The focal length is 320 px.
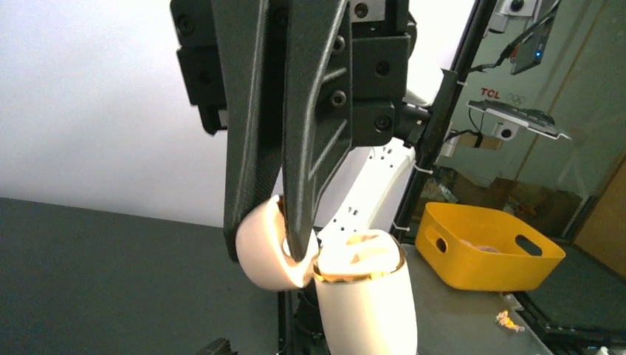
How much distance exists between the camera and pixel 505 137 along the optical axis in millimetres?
797

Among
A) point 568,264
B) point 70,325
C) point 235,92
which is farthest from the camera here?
point 568,264

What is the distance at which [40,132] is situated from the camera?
25.66 inches

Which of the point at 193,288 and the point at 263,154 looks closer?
the point at 263,154

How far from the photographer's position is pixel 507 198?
299.0cm

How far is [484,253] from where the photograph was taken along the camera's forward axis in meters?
0.650

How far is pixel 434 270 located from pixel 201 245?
0.529 m

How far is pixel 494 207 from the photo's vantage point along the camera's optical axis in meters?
3.032

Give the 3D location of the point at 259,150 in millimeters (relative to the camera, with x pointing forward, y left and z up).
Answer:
(103, 18, 9)

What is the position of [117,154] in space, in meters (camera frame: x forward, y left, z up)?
(0.688, 0.429, 0.055)

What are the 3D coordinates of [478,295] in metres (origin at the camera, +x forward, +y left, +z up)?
(0.704, -0.360, -0.255)

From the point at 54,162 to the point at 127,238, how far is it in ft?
0.840

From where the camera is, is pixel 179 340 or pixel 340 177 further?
pixel 340 177

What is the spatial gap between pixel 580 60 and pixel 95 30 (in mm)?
3181

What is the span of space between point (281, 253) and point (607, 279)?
3545 millimetres

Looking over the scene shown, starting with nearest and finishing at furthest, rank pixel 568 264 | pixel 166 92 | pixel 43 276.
pixel 43 276 → pixel 166 92 → pixel 568 264

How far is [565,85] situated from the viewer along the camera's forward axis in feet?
8.382

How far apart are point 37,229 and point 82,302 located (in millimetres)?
221

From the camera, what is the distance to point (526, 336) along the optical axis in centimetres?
61.9

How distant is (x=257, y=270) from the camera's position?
0.082 meters

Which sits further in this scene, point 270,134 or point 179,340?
point 179,340

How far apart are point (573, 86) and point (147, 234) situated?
3.211 m

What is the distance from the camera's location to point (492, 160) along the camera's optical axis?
282.3cm
